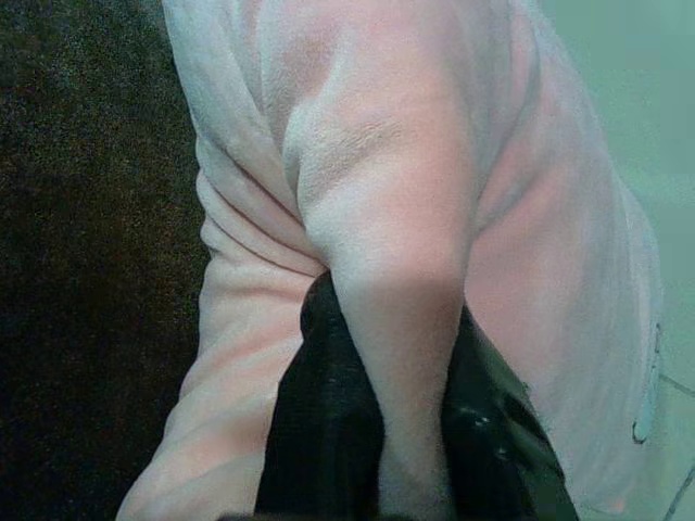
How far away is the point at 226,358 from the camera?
0.12 m

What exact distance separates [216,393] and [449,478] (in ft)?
0.23

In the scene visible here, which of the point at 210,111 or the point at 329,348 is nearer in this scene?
the point at 329,348

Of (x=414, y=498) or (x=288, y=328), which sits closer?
(x=414, y=498)

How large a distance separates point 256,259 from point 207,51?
5.6 centimetres

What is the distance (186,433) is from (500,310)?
0.270ft

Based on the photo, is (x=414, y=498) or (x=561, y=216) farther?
(x=561, y=216)

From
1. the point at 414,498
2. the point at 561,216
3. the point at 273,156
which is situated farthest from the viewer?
the point at 561,216

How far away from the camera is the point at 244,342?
0.395ft

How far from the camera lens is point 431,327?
0.202 ft

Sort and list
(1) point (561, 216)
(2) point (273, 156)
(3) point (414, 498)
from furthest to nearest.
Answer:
(1) point (561, 216) → (2) point (273, 156) → (3) point (414, 498)

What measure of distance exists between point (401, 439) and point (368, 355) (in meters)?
0.01

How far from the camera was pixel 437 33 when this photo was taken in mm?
77

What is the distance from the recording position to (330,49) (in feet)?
0.24

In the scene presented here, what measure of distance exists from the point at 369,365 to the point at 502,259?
6.5 centimetres

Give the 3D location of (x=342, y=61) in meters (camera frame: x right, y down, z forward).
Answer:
(-0.001, -0.033, 0.073)

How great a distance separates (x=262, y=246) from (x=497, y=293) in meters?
0.07

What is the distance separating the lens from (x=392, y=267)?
6.1cm

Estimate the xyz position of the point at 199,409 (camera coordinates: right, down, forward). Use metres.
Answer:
(-0.038, 0.037, 0.111)

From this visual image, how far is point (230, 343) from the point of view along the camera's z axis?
0.12m

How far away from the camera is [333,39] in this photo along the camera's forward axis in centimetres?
7.4

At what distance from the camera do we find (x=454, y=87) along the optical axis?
0.246ft

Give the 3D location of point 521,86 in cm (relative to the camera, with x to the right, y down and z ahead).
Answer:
(4.5, -4.6, 11.6)
